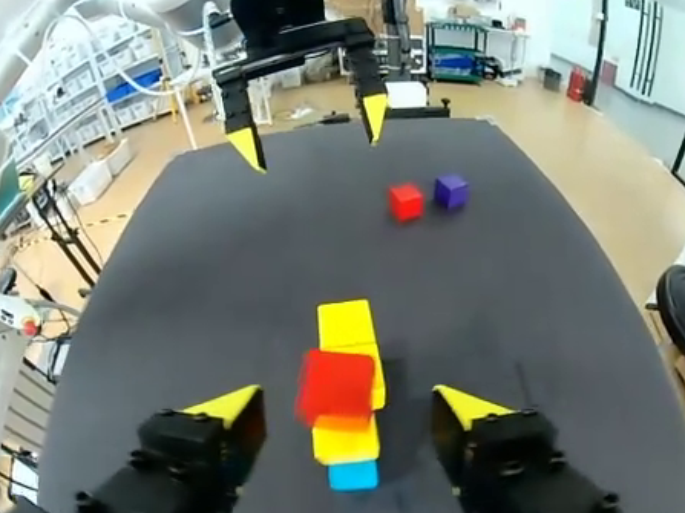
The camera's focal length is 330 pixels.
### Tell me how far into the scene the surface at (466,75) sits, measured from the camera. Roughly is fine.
About 133 inches from the camera.

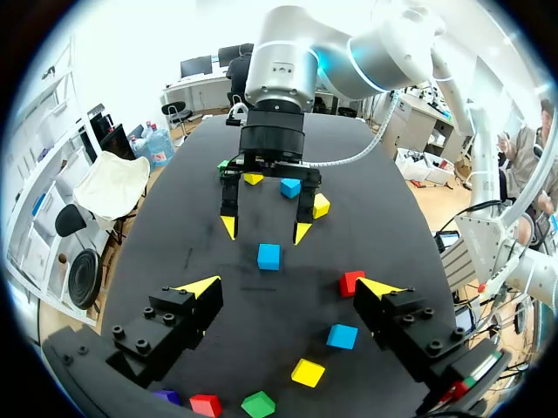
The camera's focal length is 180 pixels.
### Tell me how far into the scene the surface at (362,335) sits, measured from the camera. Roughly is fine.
About 8 inches from the camera.

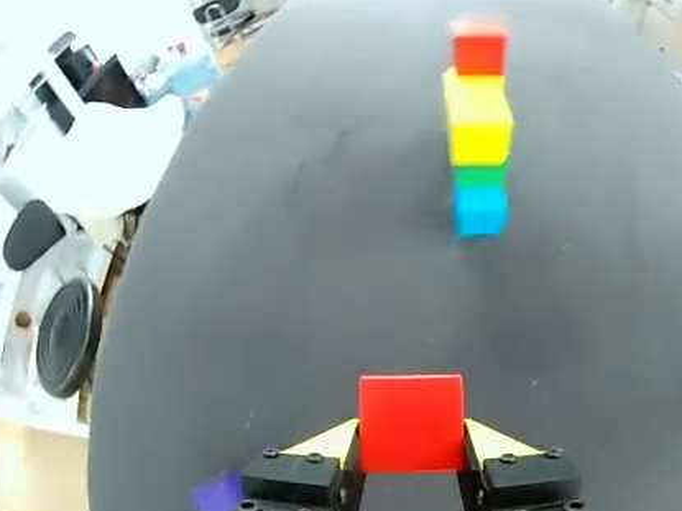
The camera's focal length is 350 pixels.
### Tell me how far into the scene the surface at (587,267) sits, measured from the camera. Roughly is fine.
About 8 inches from the camera.

